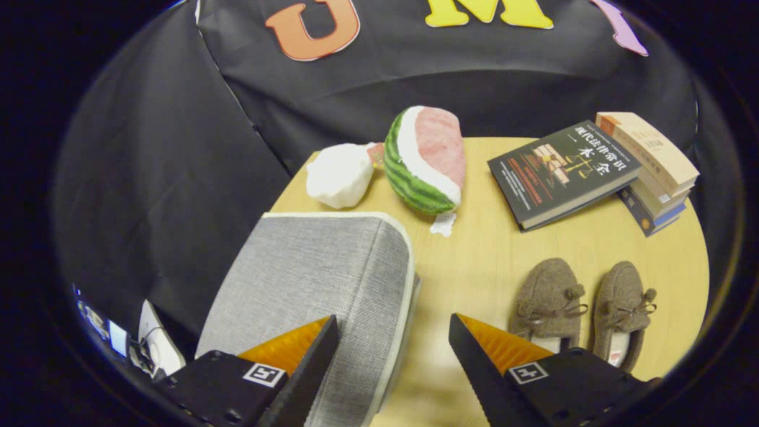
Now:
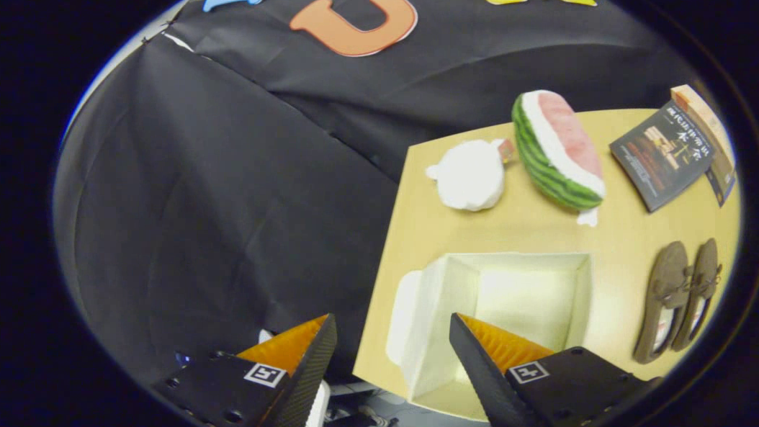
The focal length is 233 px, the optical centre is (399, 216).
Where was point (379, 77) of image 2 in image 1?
[308, 81]
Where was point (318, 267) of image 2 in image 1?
[205, 250]
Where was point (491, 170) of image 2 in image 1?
[353, 168]
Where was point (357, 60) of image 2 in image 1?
[296, 64]
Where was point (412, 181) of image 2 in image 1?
[298, 178]
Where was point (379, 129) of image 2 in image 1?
[293, 131]
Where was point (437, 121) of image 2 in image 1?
[345, 132]
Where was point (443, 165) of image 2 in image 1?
[317, 162]
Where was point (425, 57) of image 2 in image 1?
[350, 69]
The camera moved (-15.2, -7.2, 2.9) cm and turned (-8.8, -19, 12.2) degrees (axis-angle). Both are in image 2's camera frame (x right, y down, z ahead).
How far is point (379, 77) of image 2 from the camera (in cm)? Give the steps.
In image 1: (308, 81)
Lens distortion: too large to triangulate
Depth by eye ≈ 55.6 cm
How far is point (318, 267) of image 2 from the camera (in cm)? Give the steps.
In image 1: (205, 250)
Lens distortion: too large to triangulate
Depth by eye ≈ 92.1 cm
